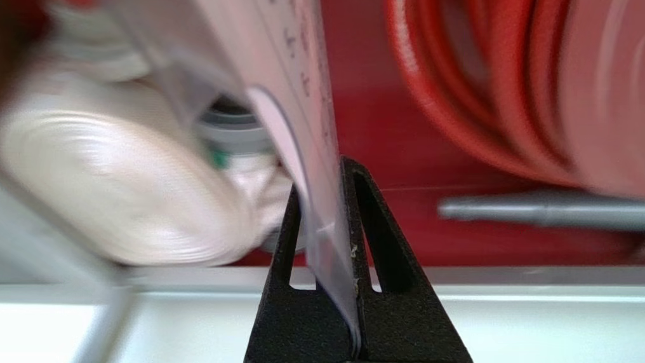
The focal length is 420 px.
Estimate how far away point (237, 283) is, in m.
0.509
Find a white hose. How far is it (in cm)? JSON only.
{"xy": [87, 140], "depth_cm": 34.2}
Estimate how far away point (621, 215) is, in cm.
45.5
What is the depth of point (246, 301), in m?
0.507
